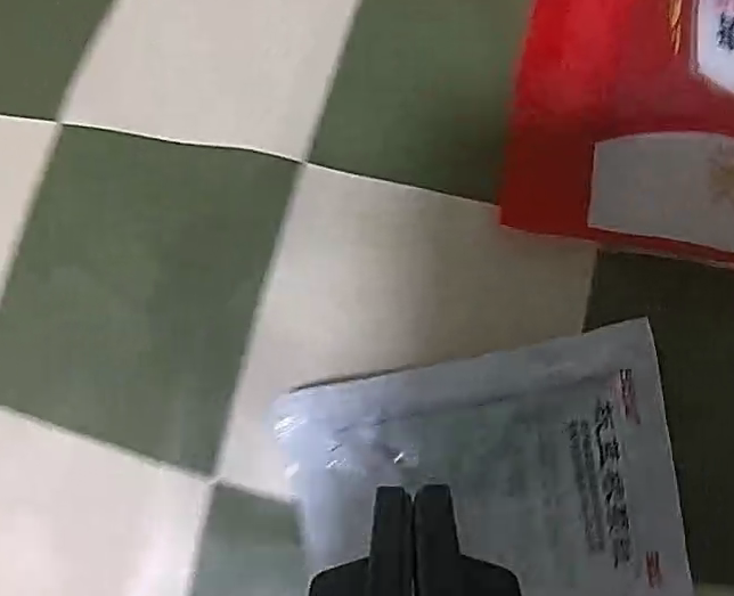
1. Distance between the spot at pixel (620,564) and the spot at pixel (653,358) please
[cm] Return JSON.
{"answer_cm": 5}
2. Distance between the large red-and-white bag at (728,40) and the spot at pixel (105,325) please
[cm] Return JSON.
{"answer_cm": 19}
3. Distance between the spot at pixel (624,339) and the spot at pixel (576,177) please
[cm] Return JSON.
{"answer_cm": 4}
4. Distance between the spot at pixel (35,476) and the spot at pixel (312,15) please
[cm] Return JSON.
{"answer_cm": 15}
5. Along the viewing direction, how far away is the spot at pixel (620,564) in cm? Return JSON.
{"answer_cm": 15}
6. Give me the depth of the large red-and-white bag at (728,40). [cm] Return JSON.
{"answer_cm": 18}
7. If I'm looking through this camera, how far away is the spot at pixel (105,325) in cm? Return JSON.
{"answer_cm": 17}
